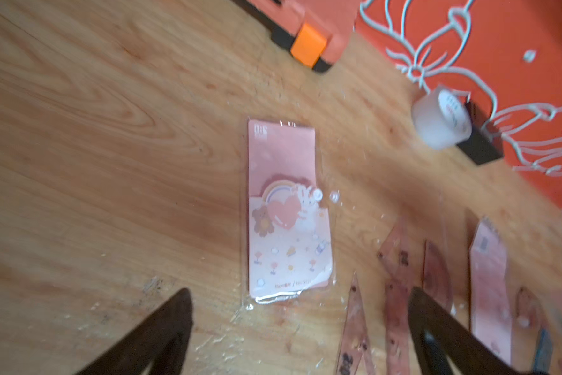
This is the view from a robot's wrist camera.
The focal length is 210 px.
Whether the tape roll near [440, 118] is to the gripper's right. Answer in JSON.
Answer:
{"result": true}
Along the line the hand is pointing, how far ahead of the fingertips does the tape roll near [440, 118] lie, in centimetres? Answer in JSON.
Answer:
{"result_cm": 28.9}
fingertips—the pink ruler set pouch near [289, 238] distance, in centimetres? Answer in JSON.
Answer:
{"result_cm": 11.0}
